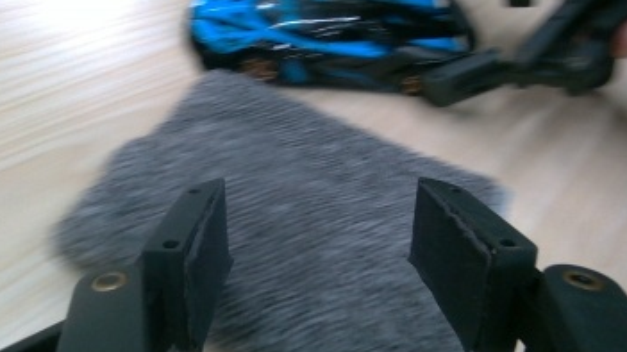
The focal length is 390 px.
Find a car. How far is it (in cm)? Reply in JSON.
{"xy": [295, 29], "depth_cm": 18.7}
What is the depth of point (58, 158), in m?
0.15
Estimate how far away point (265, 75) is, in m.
0.19
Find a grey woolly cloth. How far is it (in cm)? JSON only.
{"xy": [329, 322], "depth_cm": 13.6}
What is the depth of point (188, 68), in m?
0.19
